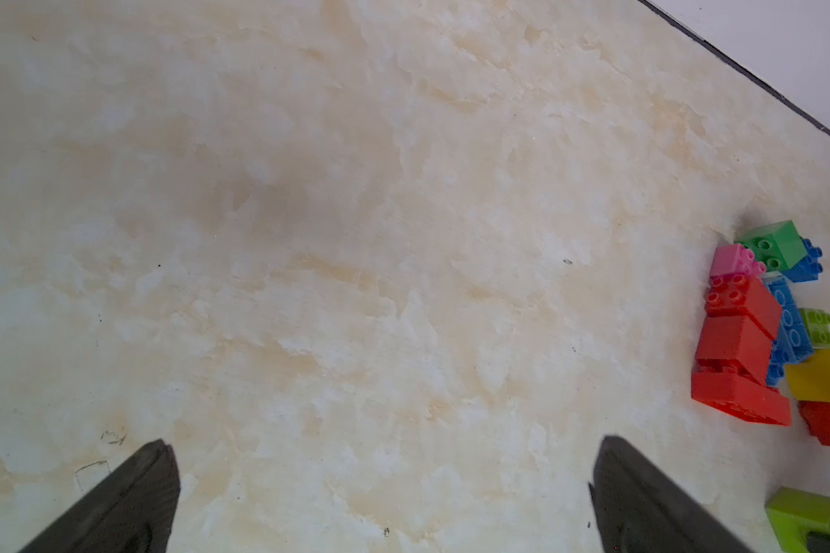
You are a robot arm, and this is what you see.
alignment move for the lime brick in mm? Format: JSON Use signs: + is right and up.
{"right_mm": 309, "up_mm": -240}
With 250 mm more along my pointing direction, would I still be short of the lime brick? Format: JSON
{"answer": false}
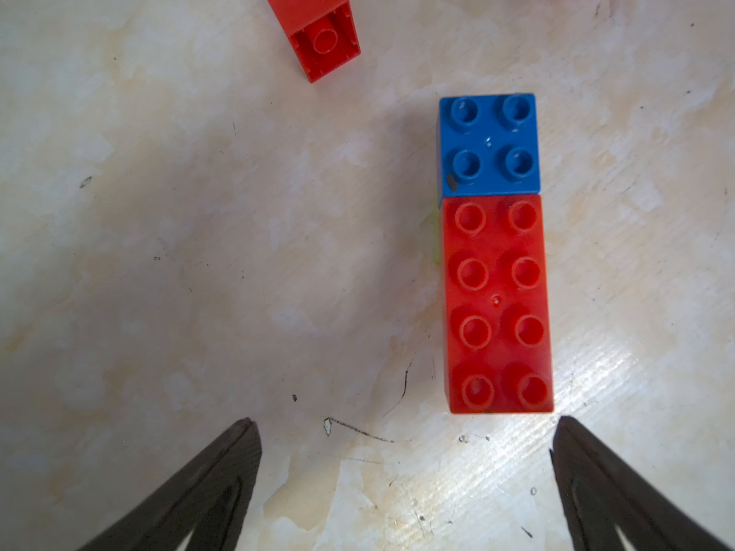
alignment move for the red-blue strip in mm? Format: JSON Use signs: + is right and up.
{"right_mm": 30, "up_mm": 45}
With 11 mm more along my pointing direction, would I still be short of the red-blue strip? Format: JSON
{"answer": true}
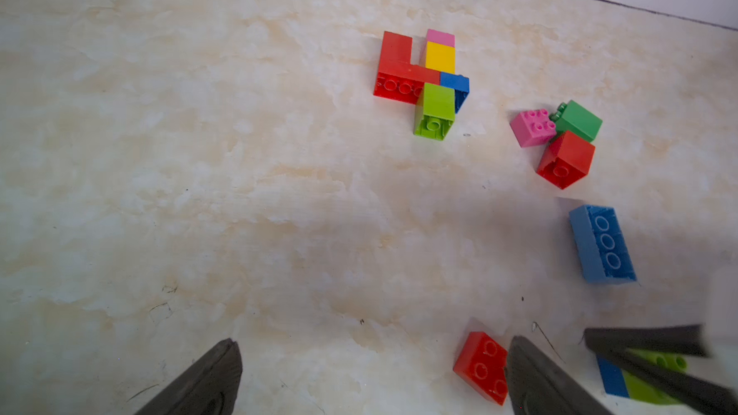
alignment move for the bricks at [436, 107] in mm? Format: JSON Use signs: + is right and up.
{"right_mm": 64, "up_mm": 40}
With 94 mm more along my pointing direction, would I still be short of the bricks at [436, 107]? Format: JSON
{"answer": true}
